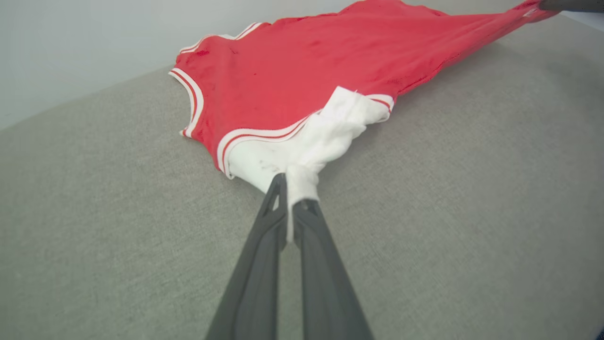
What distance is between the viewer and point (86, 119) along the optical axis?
0.899 feet

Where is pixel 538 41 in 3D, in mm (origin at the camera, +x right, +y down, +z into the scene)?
(362, -184, 331)

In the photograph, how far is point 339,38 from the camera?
1.125 ft

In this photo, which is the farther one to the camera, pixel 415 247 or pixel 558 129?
pixel 558 129

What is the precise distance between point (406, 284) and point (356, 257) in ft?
0.122

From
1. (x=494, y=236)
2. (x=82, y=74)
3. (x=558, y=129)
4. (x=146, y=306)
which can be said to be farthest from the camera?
(x=82, y=74)

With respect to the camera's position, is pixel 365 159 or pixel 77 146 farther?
pixel 77 146

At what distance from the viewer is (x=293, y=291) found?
0.150 meters

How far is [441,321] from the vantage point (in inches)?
5.77

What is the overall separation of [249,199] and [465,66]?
0.309 m

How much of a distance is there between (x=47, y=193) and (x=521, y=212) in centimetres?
42.7

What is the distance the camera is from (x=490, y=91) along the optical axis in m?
0.258

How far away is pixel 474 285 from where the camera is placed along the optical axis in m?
0.157

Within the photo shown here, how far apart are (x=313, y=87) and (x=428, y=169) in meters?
0.152

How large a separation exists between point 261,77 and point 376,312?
0.888 feet

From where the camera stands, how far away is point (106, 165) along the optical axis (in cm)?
22.1

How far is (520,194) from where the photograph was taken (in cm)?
19.3

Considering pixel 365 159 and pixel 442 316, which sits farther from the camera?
pixel 365 159

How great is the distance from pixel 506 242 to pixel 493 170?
2.56 inches

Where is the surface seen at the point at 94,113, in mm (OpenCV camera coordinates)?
(-265, -62, 282)

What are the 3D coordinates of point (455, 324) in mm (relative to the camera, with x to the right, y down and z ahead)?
(101, 108, 146)

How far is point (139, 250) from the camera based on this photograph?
0.553 feet

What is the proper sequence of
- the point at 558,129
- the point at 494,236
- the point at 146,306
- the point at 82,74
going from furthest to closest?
the point at 82,74 → the point at 558,129 → the point at 494,236 → the point at 146,306
